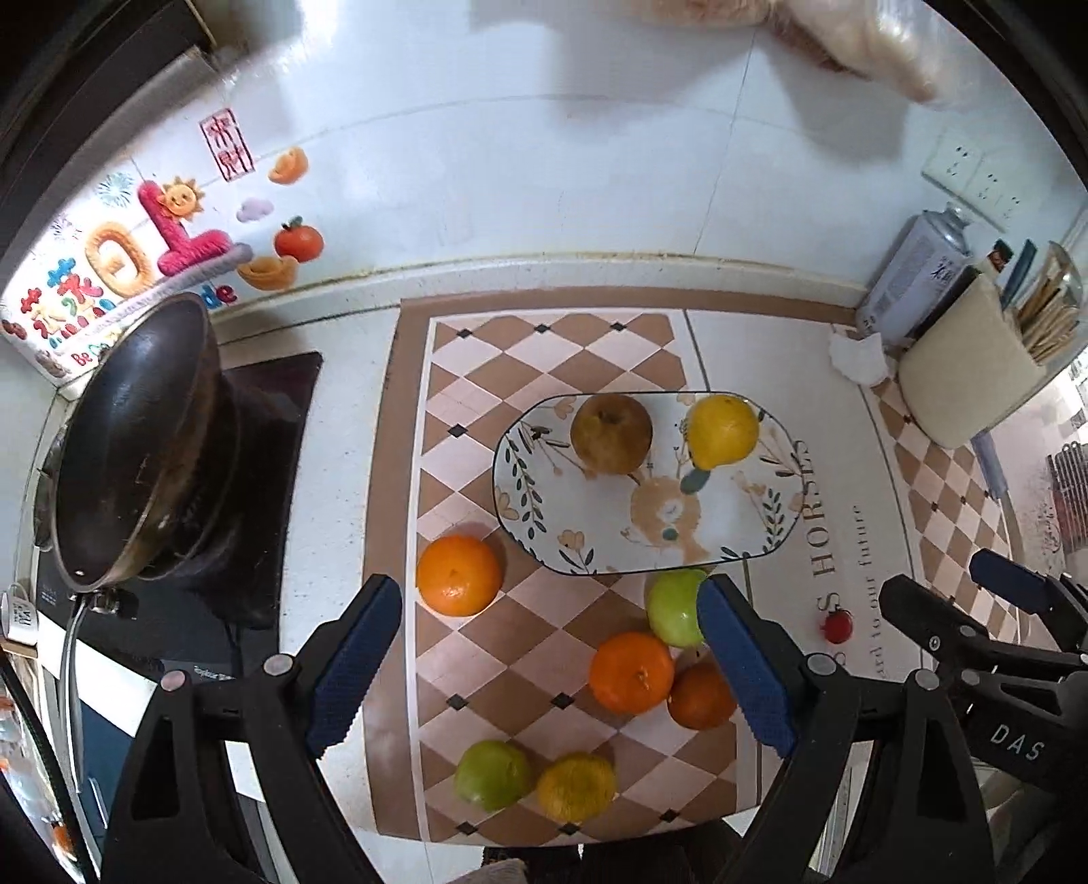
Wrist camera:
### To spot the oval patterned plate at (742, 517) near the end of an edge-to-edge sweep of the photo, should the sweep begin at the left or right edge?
left

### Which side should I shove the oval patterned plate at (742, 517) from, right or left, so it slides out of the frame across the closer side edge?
left

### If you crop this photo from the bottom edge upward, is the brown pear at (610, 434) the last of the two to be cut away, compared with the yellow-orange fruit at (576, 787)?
yes

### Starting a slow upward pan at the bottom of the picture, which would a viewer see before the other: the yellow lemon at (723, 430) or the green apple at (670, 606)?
the green apple

